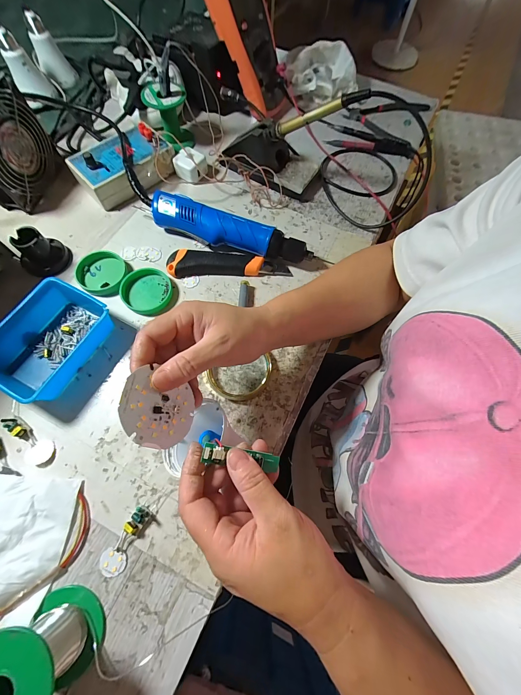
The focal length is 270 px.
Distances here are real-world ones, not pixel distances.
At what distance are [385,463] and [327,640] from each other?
119 mm

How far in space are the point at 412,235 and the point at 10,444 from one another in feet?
1.581

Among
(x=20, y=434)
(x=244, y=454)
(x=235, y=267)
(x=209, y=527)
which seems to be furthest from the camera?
(x=235, y=267)

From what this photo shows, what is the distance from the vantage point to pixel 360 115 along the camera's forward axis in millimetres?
503

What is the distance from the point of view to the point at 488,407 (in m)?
0.162

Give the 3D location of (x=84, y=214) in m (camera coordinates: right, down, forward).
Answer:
(-0.270, -0.204, 0.418)

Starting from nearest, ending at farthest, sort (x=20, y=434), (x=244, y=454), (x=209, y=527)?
1. (x=209, y=527)
2. (x=244, y=454)
3. (x=20, y=434)

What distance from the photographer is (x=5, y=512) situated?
26.3 cm

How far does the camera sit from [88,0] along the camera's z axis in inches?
21.44

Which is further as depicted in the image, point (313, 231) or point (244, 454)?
point (313, 231)

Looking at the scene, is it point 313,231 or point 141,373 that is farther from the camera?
point 313,231

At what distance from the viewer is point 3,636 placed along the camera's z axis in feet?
0.606

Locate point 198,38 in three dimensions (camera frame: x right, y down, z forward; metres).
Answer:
(-0.104, -0.522, 0.460)

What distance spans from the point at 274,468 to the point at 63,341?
11.67 inches

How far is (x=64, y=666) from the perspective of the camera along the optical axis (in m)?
0.225

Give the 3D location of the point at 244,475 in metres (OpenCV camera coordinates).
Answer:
(-0.011, 0.087, 0.186)

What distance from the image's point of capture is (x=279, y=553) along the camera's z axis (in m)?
0.156

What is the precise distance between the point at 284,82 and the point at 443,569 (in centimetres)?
66.2

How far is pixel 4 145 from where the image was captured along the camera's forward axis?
0.360 metres

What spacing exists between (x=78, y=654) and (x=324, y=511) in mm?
283

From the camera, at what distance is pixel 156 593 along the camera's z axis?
0.826ft

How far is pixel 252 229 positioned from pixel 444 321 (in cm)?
26.5

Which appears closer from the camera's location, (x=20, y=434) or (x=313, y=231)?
(x=20, y=434)
